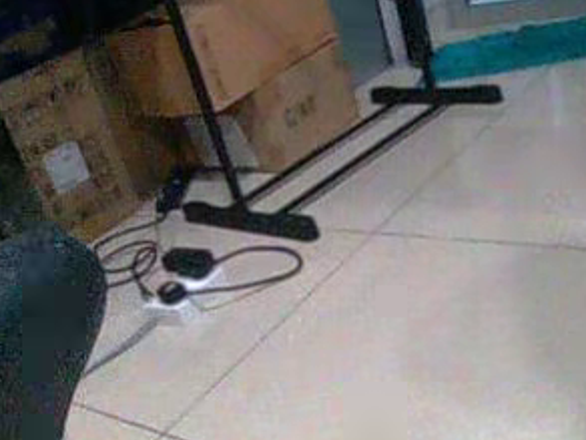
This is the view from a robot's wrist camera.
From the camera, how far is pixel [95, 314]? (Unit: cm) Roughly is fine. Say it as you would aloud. eleven centimetres
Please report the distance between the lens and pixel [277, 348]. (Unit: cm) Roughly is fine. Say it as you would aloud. one hundred twenty centimetres
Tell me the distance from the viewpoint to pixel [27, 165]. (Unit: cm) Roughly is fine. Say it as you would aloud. one hundred sixty-three centimetres
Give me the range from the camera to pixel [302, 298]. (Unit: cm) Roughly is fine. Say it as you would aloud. one hundred thirty-one centimetres
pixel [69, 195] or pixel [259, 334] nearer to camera pixel [259, 334]
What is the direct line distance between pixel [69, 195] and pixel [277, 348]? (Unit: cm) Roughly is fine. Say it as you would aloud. seventy centimetres
